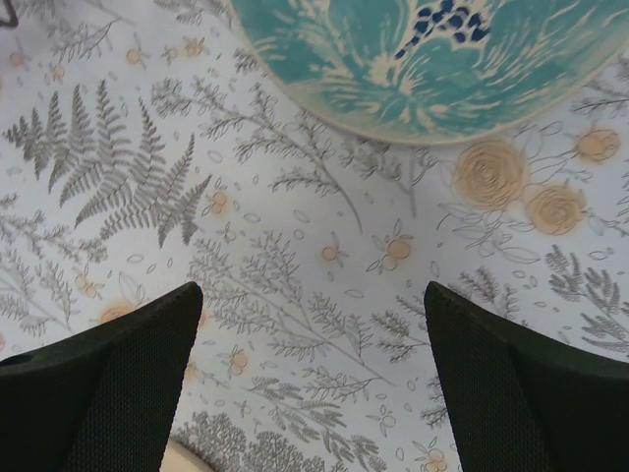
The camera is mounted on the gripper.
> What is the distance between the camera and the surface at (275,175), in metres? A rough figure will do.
Depth: 0.24 metres.
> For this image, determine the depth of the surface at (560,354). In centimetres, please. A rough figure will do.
I'd say 8 centimetres.
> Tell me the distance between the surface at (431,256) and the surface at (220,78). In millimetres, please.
Best guess: 167 millimetres.
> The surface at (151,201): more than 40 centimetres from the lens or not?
no
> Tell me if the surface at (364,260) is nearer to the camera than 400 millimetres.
yes
